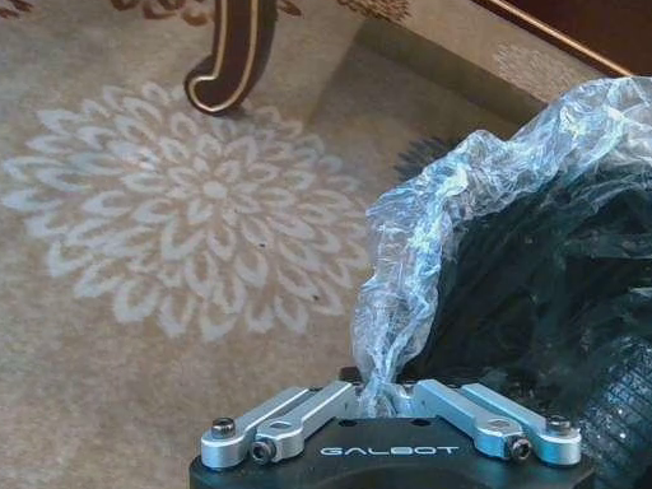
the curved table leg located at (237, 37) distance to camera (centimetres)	66
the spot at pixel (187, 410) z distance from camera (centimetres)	47
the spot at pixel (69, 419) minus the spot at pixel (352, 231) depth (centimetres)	-27
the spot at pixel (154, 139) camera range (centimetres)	68
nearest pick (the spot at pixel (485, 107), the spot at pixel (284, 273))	spot at pixel (284, 273)
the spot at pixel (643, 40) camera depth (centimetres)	53
